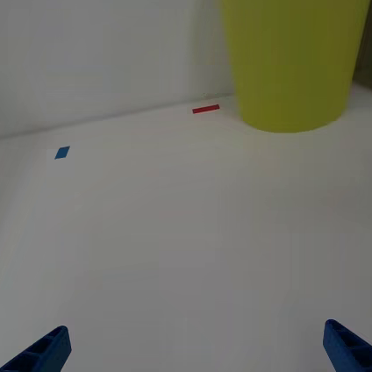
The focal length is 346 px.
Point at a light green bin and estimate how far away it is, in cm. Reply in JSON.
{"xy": [293, 41], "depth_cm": 39.6}
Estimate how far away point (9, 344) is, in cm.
30.3
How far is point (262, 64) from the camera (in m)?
0.428
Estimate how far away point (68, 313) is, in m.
0.316
